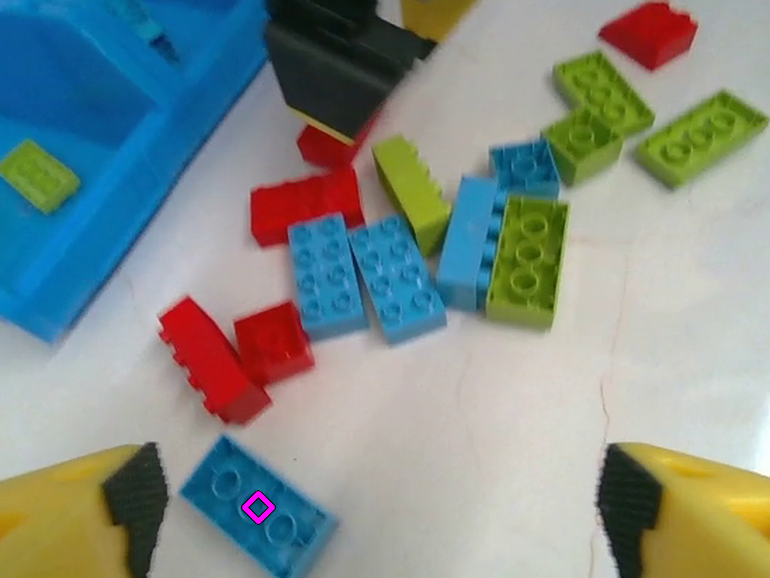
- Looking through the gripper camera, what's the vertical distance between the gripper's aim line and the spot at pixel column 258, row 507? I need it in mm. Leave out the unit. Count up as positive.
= -121
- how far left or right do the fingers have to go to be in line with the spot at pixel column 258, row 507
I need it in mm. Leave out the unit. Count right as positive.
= -50
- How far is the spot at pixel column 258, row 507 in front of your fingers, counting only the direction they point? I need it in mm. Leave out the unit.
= 97
